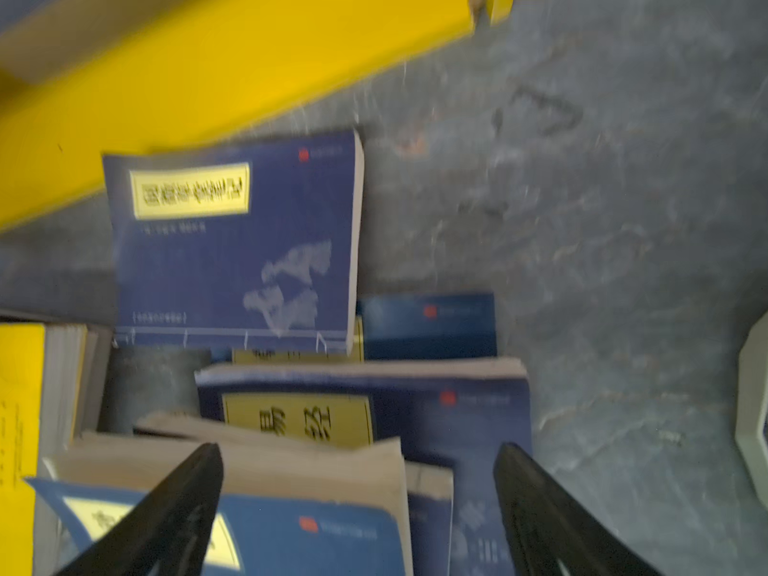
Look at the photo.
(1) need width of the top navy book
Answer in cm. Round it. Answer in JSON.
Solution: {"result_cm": 13}
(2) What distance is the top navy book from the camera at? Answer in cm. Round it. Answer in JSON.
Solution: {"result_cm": 22}
